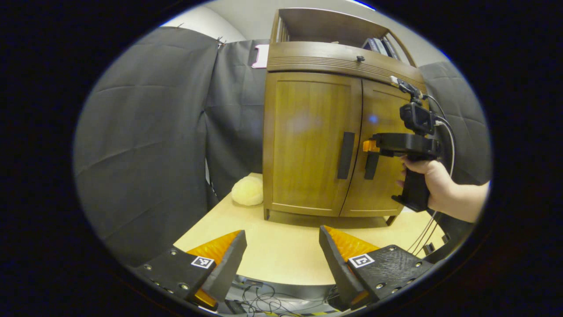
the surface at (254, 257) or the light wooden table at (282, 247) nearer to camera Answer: The surface at (254, 257) is closest.
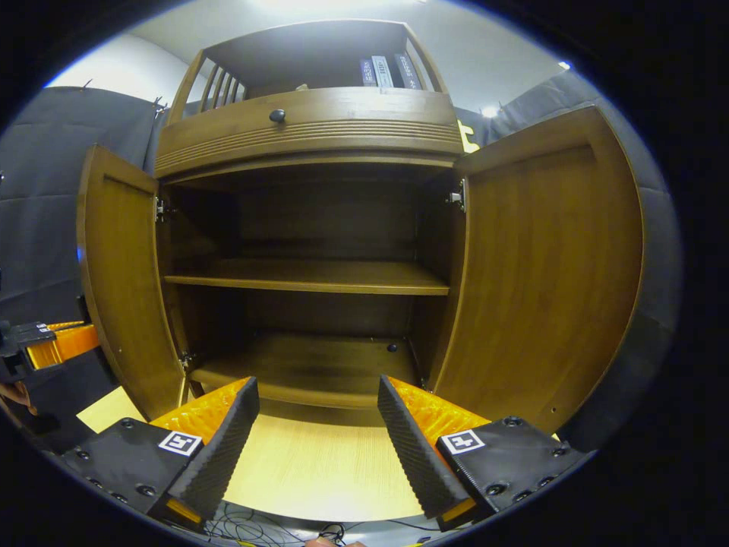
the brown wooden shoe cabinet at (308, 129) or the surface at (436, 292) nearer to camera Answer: The brown wooden shoe cabinet at (308, 129) is closest.
